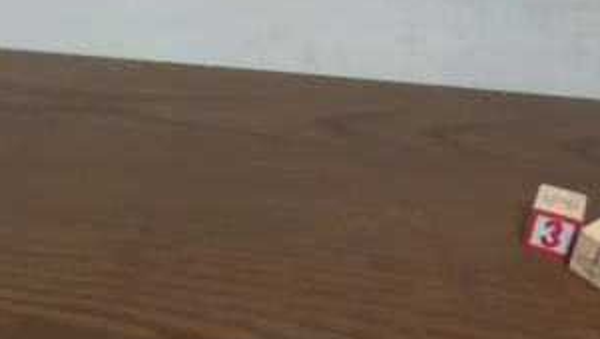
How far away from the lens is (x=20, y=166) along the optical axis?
17.80 inches

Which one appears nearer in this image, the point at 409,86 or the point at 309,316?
the point at 309,316

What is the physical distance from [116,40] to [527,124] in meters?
0.38

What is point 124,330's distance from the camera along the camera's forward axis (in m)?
0.33

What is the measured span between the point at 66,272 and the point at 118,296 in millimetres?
37

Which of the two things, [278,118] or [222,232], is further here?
[278,118]

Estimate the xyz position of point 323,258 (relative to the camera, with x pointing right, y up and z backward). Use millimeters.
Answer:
(14, -52, -380)

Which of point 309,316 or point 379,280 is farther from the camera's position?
point 379,280

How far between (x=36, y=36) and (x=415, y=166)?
0.38 meters

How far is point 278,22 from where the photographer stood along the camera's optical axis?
583 millimetres

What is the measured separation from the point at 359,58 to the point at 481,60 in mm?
109

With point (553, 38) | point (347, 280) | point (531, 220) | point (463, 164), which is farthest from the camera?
point (553, 38)

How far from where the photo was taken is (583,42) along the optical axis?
56.1cm

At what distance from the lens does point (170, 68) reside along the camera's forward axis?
606 mm

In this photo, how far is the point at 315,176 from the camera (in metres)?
0.46

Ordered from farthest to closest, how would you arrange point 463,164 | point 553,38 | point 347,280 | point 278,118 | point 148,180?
point 553,38 > point 278,118 > point 463,164 > point 148,180 > point 347,280

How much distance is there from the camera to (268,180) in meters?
0.45

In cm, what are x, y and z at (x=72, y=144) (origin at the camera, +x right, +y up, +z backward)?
(-16.6, 1.8, -47.9)

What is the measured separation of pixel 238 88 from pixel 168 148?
0.378ft

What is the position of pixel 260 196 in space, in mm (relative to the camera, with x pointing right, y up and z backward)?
(-26, -18, -433)

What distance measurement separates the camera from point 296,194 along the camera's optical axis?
0.44 metres

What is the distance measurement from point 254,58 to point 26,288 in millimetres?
321

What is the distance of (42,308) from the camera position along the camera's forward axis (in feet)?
1.10
